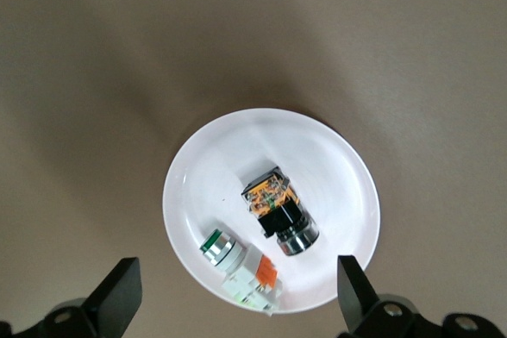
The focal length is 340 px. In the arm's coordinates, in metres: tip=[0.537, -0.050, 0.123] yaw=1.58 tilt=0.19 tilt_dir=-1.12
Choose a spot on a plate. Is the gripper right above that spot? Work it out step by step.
Plate: pixel (247, 142)
Going straight down, the gripper lands at: (268, 189)
Offset right in the picture ≈ -0.020 m
Offset up in the picture ≈ 0.034 m
Picture right, in the arm's axes = (cos(yaw), sin(yaw)) = (cos(1.58), sin(1.58)) = (-0.009, 1.000)
Picture up, in the arm's axes = (-sin(yaw), cos(yaw)) = (-1.000, -0.009)
Move = offset right * picture right + offset up * picture up = -0.020 * (-0.009, 1.000) + 0.034 * (-1.000, -0.009) = (-0.034, -0.020) m
New position = tip + move = (0.537, -0.050) + (-0.034, -0.020) = (0.503, -0.070) m
Distance to move = sqrt((-0.034)^2 + (-0.020)^2) = 0.039 m
Lined up (within 0.02 m)? 0.039 >= 0.02, so no
